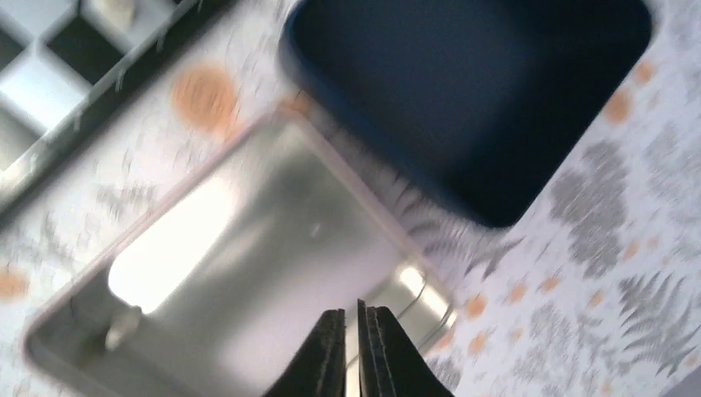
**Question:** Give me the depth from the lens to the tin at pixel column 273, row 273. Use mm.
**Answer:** Along the camera's viewing axis, the tin at pixel column 273, row 273 is 254 millimeters out.

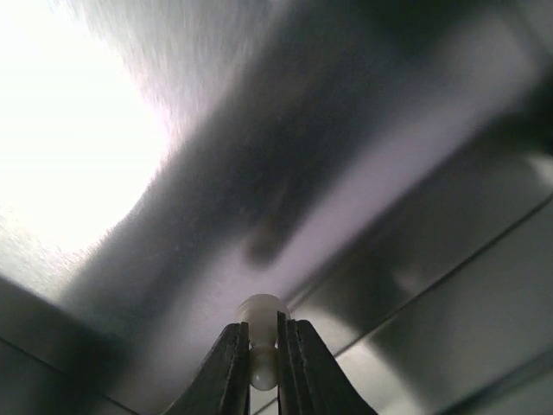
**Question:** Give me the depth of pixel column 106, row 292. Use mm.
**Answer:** Along the camera's viewing axis, pixel column 106, row 292 is 123 millimeters out.

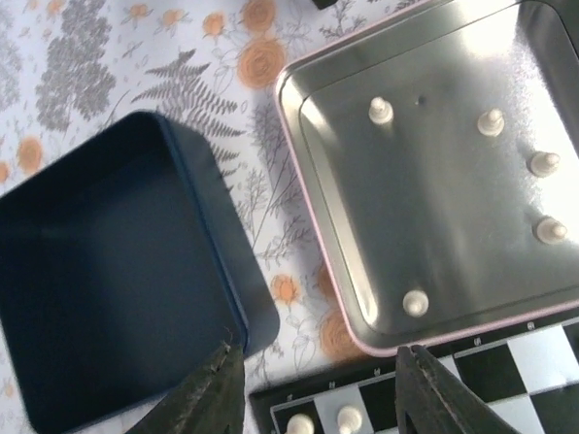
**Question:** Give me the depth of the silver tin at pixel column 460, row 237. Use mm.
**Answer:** Along the camera's viewing axis, the silver tin at pixel column 460, row 237 is 267 millimeters out.

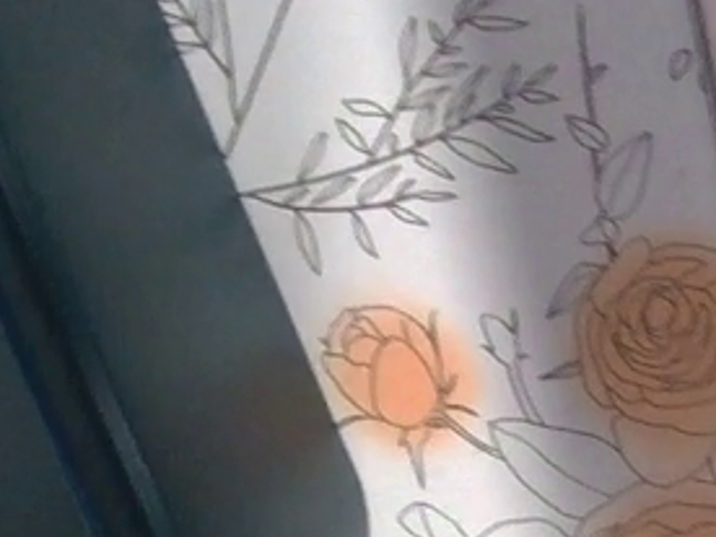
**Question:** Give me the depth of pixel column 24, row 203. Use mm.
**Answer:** Along the camera's viewing axis, pixel column 24, row 203 is 112 millimeters out.

